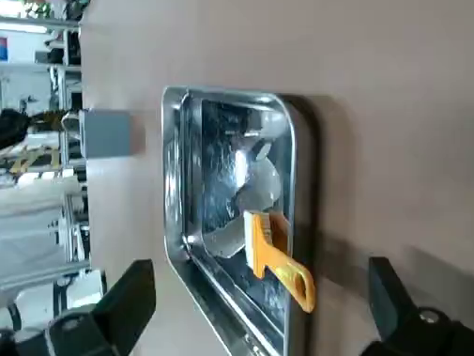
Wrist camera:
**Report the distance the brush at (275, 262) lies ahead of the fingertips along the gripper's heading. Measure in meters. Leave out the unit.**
0.055

